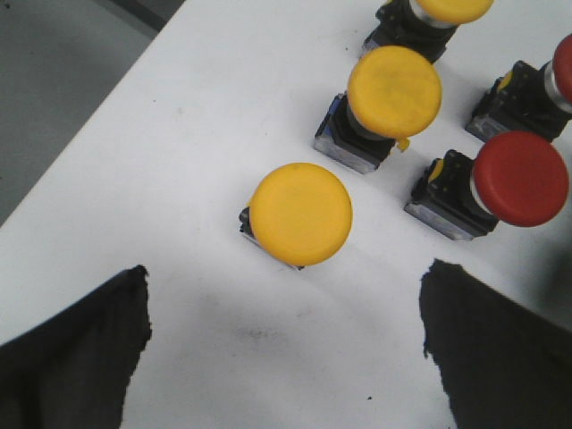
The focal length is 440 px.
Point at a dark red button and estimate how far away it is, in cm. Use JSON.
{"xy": [519, 172], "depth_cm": 17.1}
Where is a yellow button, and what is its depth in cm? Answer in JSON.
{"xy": [300, 205], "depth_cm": 16.0}
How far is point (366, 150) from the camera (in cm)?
21.2
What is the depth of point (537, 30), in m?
0.270
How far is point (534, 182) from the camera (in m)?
0.171
